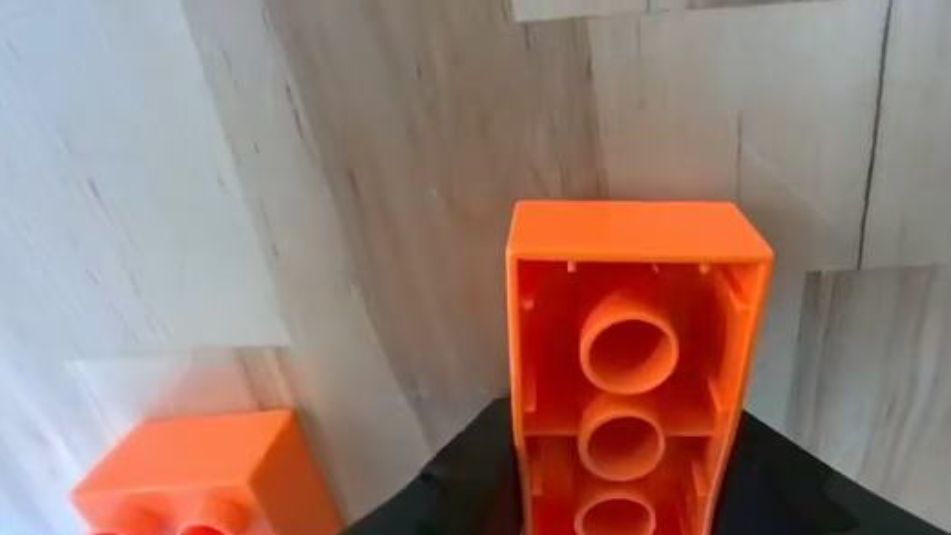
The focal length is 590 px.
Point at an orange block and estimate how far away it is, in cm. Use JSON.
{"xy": [636, 274], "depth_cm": 7.8}
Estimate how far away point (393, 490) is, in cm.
11.9
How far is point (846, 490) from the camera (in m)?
0.072
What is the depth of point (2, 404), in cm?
11.0
